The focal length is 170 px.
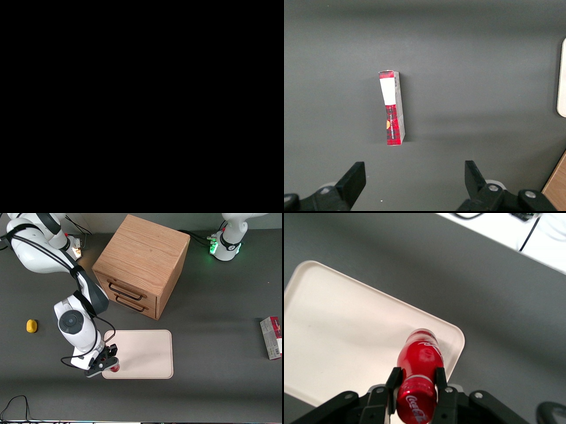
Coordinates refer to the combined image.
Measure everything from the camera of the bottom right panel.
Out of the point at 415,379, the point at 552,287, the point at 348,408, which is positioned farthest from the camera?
the point at 552,287

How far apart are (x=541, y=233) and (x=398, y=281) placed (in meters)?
0.35

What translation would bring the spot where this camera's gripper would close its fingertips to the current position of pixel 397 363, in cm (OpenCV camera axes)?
(-2.0, -0.9, 1.3)

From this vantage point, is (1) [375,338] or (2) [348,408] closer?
(2) [348,408]

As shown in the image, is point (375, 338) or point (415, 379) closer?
point (415, 379)

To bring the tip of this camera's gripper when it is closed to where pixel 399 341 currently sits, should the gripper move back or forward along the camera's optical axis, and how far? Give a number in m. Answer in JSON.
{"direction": "forward", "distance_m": 0.203}

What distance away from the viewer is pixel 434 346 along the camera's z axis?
0.18m

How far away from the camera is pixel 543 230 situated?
391 millimetres

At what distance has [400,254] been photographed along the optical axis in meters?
0.37

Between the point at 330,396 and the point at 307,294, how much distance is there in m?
0.22

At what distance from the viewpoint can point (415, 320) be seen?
0.36 meters

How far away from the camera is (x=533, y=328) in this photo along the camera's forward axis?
36.9cm

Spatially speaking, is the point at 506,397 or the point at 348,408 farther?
the point at 506,397

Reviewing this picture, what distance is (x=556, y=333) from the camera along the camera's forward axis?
370mm

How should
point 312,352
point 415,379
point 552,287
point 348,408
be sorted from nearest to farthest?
point 348,408 < point 415,379 < point 312,352 < point 552,287

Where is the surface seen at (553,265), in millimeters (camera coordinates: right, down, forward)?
(291, -123, 385)

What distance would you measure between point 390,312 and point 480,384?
0.25m

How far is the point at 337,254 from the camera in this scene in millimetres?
363

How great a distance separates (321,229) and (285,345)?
26.0cm

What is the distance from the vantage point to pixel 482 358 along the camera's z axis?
0.36 metres

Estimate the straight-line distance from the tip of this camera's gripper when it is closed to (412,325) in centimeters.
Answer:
21.0

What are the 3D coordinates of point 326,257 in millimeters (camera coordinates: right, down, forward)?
(-217, -132, 362)

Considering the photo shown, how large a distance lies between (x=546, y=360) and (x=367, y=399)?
40.2 centimetres

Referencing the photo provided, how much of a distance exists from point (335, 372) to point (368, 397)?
301 millimetres

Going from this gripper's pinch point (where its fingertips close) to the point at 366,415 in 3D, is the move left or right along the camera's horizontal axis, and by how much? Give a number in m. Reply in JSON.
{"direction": "left", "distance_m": 0.018}

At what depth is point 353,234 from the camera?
36.6 cm

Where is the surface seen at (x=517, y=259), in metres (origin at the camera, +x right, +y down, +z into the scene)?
(0.201, -0.132, 0.374)
